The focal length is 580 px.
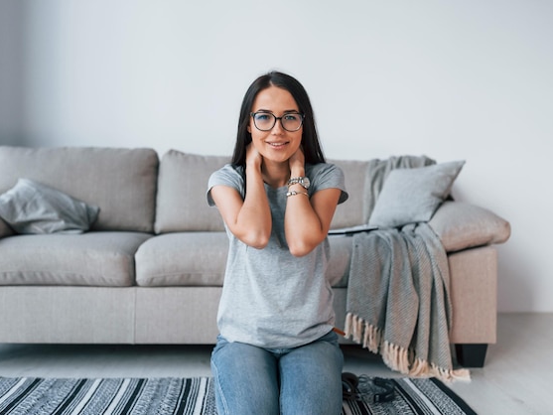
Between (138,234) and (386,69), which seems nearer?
(138,234)

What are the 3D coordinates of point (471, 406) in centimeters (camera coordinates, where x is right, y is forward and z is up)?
(65, 195, -67)

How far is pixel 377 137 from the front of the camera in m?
3.41

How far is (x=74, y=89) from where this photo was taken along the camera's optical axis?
10.9 ft

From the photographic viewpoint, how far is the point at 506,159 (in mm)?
3426

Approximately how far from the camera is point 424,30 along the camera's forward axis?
3.37 m

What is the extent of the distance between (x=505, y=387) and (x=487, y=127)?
5.75ft

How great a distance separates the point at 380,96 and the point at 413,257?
4.54ft

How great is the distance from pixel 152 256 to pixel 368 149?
5.30 ft

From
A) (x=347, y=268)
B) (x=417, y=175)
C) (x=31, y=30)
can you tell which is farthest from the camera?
(x=31, y=30)

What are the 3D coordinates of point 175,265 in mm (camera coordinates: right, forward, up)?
(-401, 2289, -230)

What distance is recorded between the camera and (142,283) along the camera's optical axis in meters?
2.30

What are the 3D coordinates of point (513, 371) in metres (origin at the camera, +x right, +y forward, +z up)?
(0.94, 2.31, -0.65)

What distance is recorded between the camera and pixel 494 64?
339cm

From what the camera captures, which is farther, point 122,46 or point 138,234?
point 122,46

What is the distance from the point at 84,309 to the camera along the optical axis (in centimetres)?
228

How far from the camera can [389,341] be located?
2227 millimetres

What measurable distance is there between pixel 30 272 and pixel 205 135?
1416 millimetres

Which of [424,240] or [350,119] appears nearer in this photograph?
[424,240]

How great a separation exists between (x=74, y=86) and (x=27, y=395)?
6.36 ft

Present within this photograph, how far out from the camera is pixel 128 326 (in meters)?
2.29

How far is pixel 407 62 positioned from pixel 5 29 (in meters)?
2.32

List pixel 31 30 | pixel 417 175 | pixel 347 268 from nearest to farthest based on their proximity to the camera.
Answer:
pixel 347 268
pixel 417 175
pixel 31 30
